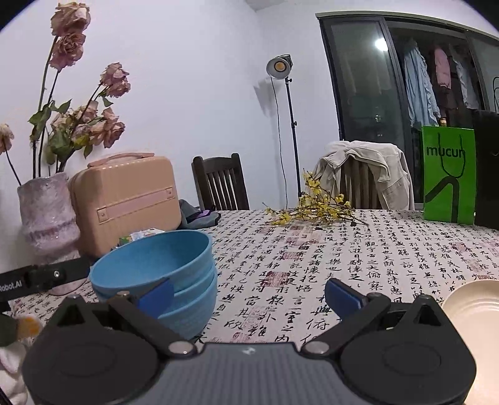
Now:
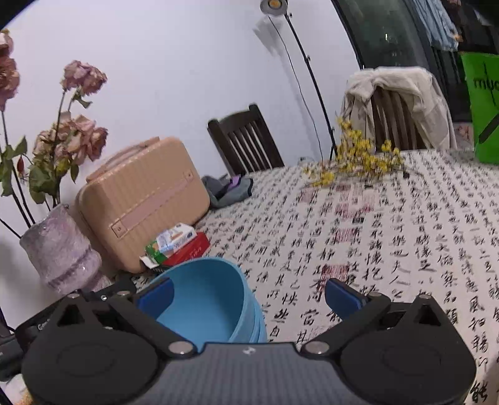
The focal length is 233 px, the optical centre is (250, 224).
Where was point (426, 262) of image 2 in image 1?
[356, 275]
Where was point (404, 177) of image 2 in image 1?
[352, 225]
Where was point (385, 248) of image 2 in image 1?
[323, 265]
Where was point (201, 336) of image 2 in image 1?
hidden
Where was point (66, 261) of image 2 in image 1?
[54, 220]
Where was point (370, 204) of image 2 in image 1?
[317, 239]
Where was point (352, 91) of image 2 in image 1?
[326, 158]
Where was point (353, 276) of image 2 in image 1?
[292, 279]
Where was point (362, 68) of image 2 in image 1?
[341, 139]
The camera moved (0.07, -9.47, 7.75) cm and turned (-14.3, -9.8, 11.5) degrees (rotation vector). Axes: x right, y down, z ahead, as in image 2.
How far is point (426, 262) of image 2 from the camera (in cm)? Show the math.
Same point in image 1: (356, 275)
Lens distortion: too large to triangulate
Depth by eye: about 24.5 cm
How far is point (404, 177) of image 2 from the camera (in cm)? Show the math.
Same point in image 1: (352, 225)
Lens distortion: too large to triangulate
Depth by eye: about 43.9 cm
